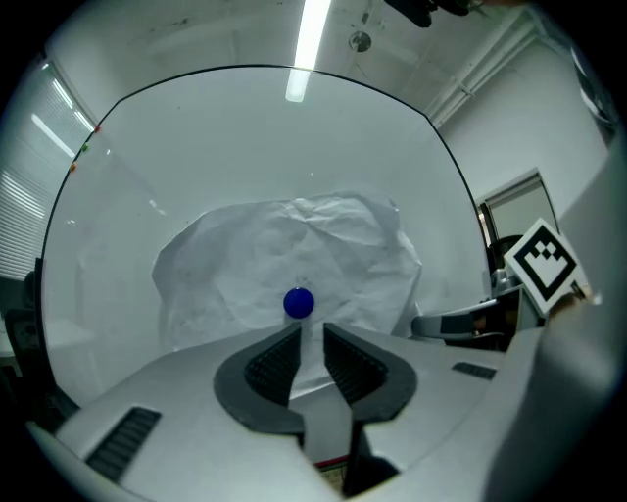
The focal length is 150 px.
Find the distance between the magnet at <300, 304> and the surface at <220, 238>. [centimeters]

10.4cm

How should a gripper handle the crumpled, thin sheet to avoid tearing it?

Pinch it gently by an edge and move it slowly without pulling hard.

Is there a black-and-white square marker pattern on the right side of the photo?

Yes, there is.

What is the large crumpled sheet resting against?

The crumpled sheet is against a large white board with a dark edge.

